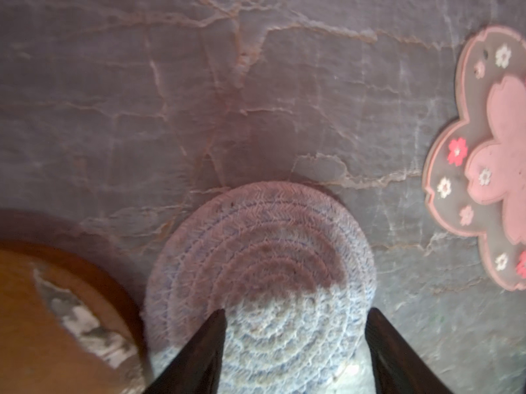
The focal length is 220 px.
Are you pointing at the grey woven coaster at (268, 255) closely enough that the miss is under 1 cm? Write 1 for yes and 0 for no.
0
Say how the jaws should travel, in their own frame, to arrive at the flower coaster at (515, 173).
right: 14.4 cm, then up: 3.5 cm, then forward: 7.2 cm
How much more forward travel do the fingers need to be level with the grey woven coaster at (268, 255)?
around 2.1 cm
